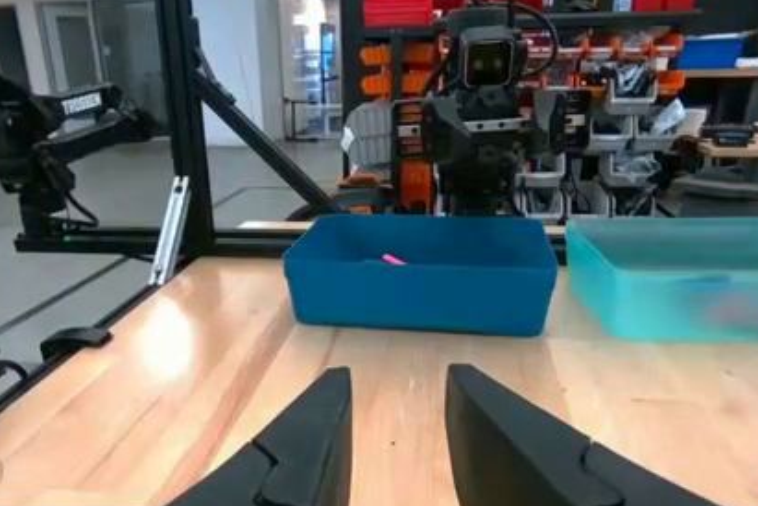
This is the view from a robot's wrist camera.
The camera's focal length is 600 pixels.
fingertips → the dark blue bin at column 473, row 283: 44 centimeters
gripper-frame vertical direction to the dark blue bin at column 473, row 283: down
